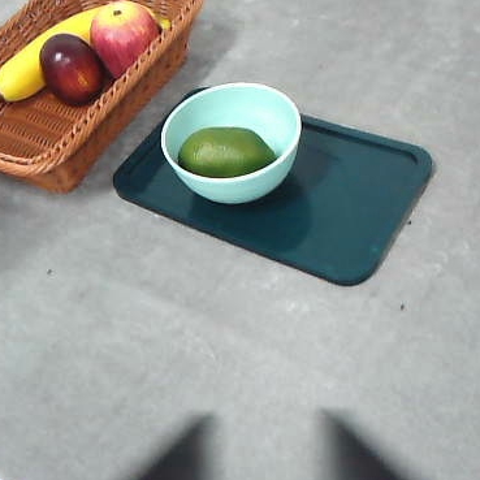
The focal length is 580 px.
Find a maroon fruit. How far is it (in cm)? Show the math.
Pixel: (70, 65)
Endpoints: (50, 89), (92, 48)
Size in pixels = sqrt((92 - 50)^2 + (89 - 48)^2) = 59 px
True size ≈ 5.9 cm
Depth = focal length * true size / size in pixels = 580 * 5.9 / 59 = 58.0 cm
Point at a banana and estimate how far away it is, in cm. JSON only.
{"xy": [18, 78], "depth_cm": 59.7}
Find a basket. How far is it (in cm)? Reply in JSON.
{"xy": [37, 128], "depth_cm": 60.6}
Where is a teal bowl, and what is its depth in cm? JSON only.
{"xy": [262, 108], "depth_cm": 52.7}
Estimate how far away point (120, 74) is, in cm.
60.3
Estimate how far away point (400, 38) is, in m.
0.64
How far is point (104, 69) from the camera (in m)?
0.61
